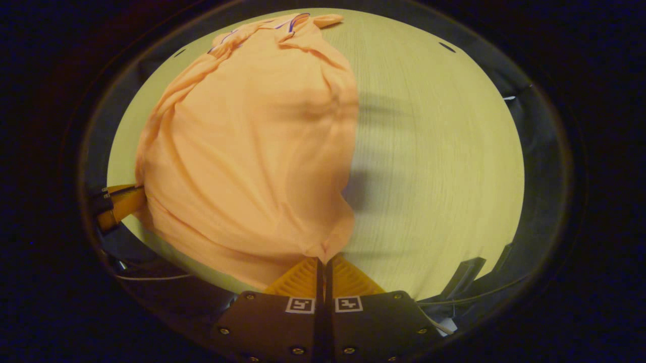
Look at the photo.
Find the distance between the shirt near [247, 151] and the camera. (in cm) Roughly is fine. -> Around 12 centimetres.
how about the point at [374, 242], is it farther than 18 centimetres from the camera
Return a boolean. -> False
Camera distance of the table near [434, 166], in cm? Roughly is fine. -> Around 13 centimetres.
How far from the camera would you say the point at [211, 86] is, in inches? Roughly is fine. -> Around 5 inches.
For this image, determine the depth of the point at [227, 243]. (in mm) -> Around 131 millimetres.
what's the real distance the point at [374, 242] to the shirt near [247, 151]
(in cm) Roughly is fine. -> Around 14 centimetres.
